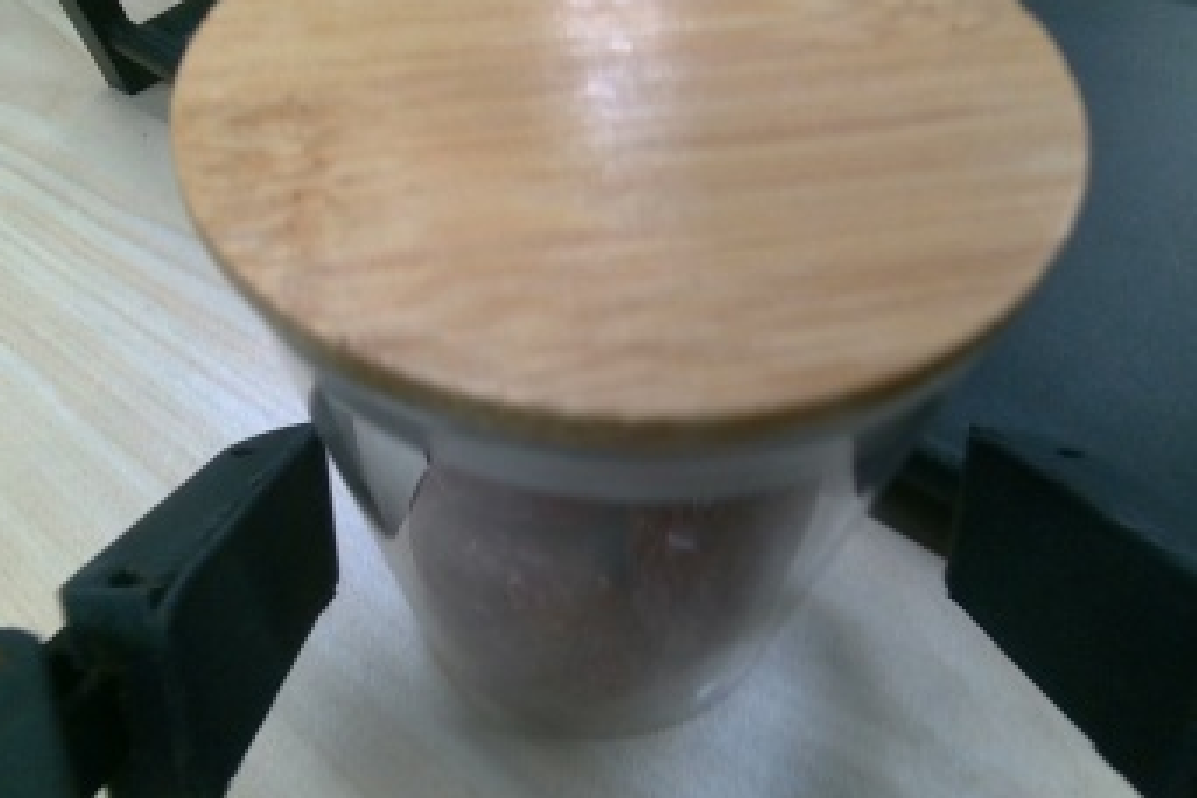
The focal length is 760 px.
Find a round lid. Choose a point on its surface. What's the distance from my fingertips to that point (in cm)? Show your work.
Where the fingertips would meet: pixel (632, 470), depth: about 11.2 cm
Round lid: pixel (628, 218), depth: about 4.9 cm
Forward = object depth - fingertip depth = 4.9 - 11.2 = -6.3 cm
Right of the fingertips: about -0.5 cm
Down from the fingertips: about -2.1 cm
Straight-line distance = sqrt(forward^2 + right^2 + down^2) = sqrt((-6.3)^2 + (-0.5)^2 + (-2.1)^2) = 6.7 cm
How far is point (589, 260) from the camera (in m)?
0.047
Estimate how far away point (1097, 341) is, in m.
0.143
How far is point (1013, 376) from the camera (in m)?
0.139
